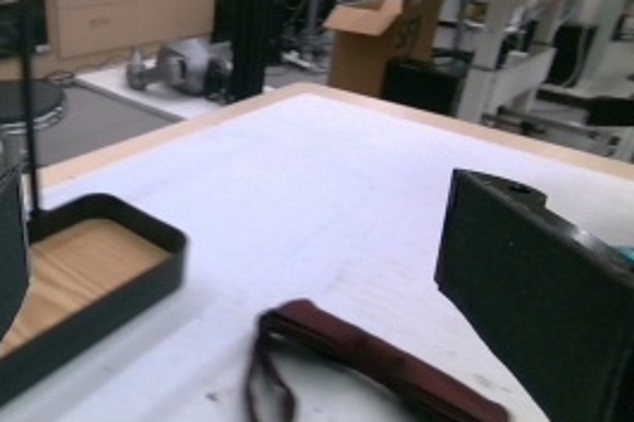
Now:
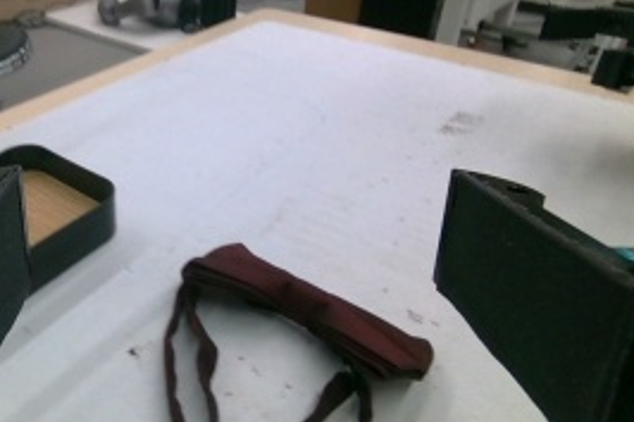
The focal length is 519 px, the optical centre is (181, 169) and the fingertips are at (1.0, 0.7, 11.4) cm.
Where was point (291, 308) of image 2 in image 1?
[366, 363]
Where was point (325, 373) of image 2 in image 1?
out of view
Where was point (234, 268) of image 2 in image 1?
[309, 319]
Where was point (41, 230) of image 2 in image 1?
[116, 275]
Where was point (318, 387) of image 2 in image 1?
out of view
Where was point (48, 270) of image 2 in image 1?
[124, 313]
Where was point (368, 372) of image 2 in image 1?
out of view
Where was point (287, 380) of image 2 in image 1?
out of view
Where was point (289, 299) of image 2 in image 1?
[364, 353]
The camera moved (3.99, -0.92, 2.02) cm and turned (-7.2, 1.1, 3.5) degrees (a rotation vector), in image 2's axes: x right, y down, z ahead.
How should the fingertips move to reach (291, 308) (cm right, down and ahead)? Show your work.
In image 1: (366, 363)
Lens distortion: small
Corrected for the turn = (366, 363) rotated by (7.2, -1.1, -3.5) degrees = (357, 280)
Shift in x = 357 - 291 = 66 px
Pixels from centre = 357 - 181 = 176 px
Depth = (focal length * move right - pixels from centre * move ahead) / shift = (519 * 3.99 - 176 * 2.02) / 66 = (2070.81 - 355.52) / 66 = 1715.29 / 66 = 26.0 cm
Right of the camera = (x - centre x) * depth / focal length = (291 - 181) * 26.0 / 519 = 5.5 cm
Down from the camera = (y - centre y) * depth / focal length = (308 - 169) * 26.0 / 519 = 7.0 cm
Offset = (right, down, depth) - fingertips = (5.5, 7.0, 26.0) - (1.0, 0.7, 11.4) = (4.5, 6.3, 14.6) cm
Between the fingers? no
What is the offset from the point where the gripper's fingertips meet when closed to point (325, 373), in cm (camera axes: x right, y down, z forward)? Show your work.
In image 1: out of view, so can't triangulate
Depth by eye ≈ 24.2 cm
Right of the camera = (x - centre x) * depth / focal length = (325 - 181) * 24.2 / 519 = 6.7 cm
Down from the camera = (y - centre y) * depth / focal length = (373 - 169) * 24.2 / 519 = 9.5 cm
Offset = (right, down, depth) - fingertips = (6.7, 9.5, 24.2) - (1.0, 0.7, 11.4) = (5.7, 8.8, 12.8) cm
Between the fingers? no
